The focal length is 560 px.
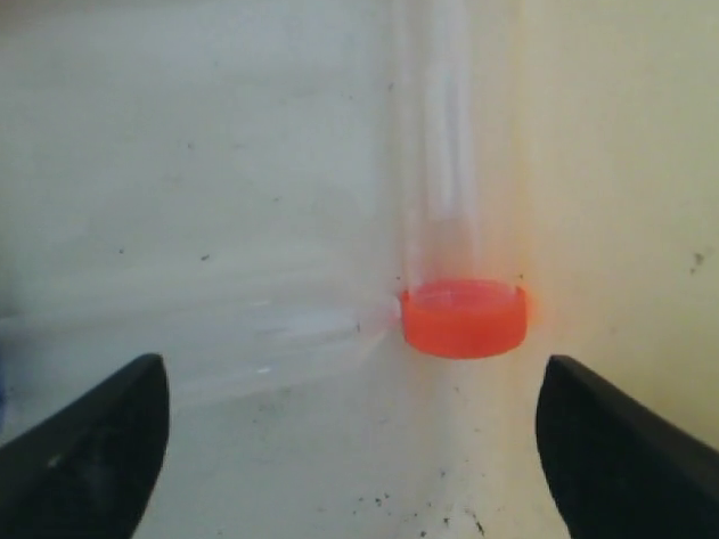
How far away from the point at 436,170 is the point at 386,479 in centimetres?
9.5

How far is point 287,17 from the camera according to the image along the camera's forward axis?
0.13m

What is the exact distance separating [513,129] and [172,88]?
0.09 meters

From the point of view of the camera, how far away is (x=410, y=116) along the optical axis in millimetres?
148

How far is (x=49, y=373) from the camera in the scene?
0.466 ft

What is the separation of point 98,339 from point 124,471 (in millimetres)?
53

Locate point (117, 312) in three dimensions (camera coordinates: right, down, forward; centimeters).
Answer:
(-6.1, 1.1, 14.2)

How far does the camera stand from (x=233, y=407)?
15.7cm

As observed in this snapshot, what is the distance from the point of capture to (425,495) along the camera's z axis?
7.16 inches

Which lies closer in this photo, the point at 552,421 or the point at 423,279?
the point at 552,421

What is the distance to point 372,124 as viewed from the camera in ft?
0.48

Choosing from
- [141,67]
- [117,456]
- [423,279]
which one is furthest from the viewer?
[423,279]

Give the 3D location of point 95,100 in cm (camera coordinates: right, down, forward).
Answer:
(-6.0, -3.9, 12.8)

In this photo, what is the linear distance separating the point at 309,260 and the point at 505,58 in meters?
0.07

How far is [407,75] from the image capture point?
145 millimetres

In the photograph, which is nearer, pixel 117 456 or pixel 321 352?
pixel 117 456

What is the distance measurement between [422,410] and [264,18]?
4.65 inches

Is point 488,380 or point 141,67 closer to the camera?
point 141,67

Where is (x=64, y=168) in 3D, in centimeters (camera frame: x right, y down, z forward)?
(-6.8, -2.4, 13.0)

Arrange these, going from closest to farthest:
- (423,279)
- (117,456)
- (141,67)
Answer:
(117,456) → (141,67) → (423,279)

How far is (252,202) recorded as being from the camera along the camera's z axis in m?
0.14

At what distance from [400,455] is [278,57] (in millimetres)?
120

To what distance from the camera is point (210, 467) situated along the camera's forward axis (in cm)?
16.0
